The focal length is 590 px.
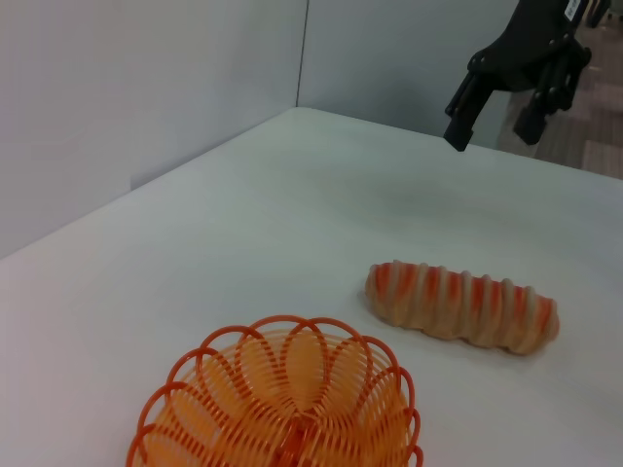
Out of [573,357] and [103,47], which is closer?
[573,357]

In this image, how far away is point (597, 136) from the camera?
2.95m

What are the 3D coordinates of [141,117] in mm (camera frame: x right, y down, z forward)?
(-156, -114, 569)

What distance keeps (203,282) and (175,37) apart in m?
0.26

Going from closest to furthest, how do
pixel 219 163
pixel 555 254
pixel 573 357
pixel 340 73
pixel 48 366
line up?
pixel 48 366
pixel 573 357
pixel 555 254
pixel 219 163
pixel 340 73

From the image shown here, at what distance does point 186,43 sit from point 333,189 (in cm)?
21.4

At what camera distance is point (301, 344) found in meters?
0.37

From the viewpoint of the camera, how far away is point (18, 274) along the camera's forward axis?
17.84 inches

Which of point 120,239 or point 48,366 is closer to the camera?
point 48,366

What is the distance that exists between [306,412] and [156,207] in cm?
29.9

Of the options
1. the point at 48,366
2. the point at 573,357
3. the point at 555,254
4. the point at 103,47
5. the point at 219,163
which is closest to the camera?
the point at 48,366

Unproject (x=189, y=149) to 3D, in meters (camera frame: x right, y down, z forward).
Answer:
(-0.130, -0.098, 0.668)

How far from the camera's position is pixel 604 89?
3840mm

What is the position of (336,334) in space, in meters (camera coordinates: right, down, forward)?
(0.022, 0.070, 0.426)

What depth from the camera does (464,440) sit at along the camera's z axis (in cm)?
35.3

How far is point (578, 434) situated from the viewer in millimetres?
366

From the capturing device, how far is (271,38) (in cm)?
76.3

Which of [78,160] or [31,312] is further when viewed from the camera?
[78,160]

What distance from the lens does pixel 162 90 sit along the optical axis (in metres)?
0.58

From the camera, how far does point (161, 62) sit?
0.57 m

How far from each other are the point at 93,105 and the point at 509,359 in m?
0.39

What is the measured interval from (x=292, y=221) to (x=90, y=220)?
185mm

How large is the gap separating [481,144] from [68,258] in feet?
2.36
